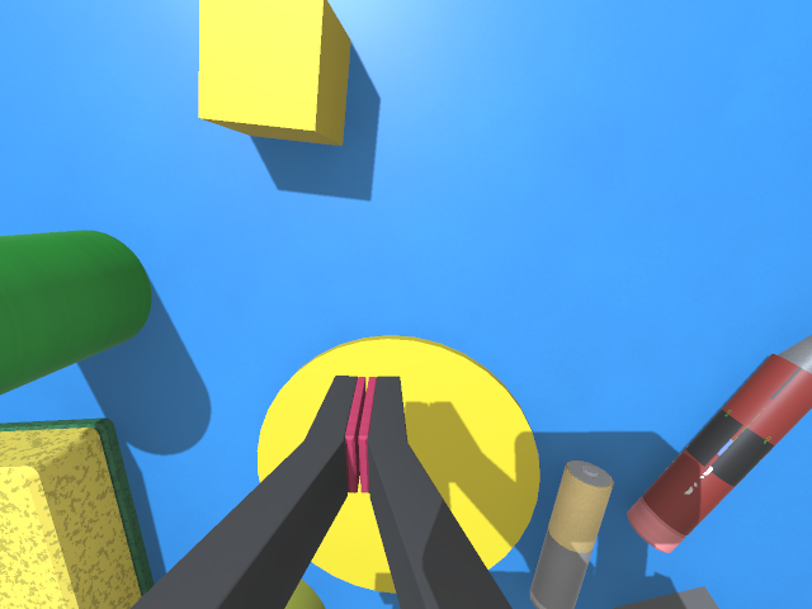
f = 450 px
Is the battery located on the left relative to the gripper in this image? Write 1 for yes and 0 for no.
0

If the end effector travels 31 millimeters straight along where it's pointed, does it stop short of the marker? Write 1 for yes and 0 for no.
0

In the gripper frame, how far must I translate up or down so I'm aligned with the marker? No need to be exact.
down: 27 millimeters

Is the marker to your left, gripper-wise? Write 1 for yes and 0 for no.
0

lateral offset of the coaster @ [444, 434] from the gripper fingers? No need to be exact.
right: 21 millimeters

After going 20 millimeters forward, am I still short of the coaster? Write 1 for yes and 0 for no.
1

